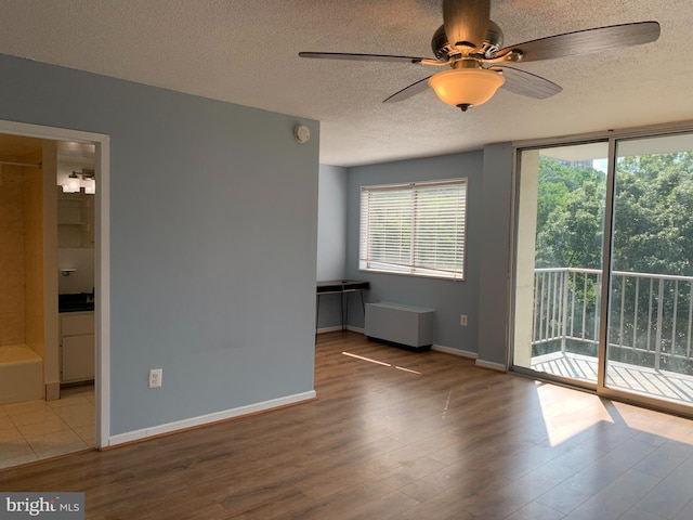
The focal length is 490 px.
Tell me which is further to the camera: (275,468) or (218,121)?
(218,121)

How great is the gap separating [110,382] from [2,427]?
1000mm

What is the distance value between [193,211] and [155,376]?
115cm

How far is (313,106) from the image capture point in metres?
3.67

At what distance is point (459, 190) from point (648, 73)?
304 cm

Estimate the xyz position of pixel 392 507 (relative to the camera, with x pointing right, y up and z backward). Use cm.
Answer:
(23, -125, -251)

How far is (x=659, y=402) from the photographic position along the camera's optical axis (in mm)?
4043

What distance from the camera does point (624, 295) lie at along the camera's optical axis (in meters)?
4.29

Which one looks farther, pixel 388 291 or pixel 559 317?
pixel 388 291

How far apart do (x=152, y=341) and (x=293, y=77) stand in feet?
6.38

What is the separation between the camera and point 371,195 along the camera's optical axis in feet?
22.6

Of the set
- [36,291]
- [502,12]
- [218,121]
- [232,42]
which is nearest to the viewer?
[502,12]

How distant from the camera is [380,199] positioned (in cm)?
676

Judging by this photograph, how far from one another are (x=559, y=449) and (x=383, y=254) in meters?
3.85

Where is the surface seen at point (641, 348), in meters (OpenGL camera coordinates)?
(2.52, -0.75, -4.22)

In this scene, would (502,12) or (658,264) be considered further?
(658,264)

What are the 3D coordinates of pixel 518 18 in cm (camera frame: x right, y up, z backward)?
(73, 103, -212)

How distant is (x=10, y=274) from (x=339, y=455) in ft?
11.5

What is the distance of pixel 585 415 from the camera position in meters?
3.90

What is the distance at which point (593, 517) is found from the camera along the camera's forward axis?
8.07 ft

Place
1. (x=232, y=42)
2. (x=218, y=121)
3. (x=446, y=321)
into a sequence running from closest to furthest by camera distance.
(x=232, y=42) < (x=218, y=121) < (x=446, y=321)

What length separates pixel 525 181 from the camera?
4.98m

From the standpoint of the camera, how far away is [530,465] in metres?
3.03
